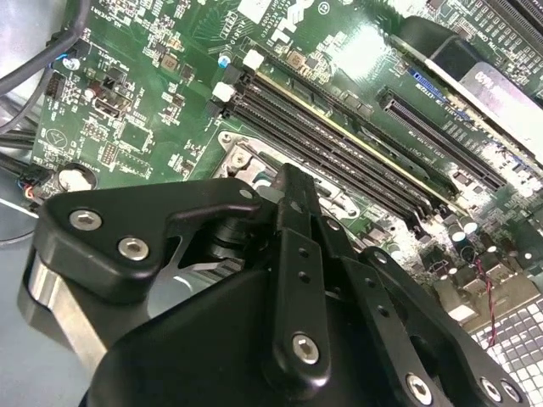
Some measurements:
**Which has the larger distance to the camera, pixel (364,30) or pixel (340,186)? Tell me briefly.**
Farther: pixel (340,186)

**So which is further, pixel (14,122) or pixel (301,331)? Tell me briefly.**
Pixel (14,122), by depth.

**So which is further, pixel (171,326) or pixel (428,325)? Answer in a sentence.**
Pixel (428,325) is the farther one.

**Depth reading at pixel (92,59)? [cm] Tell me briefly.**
Maybe 17.4 cm.

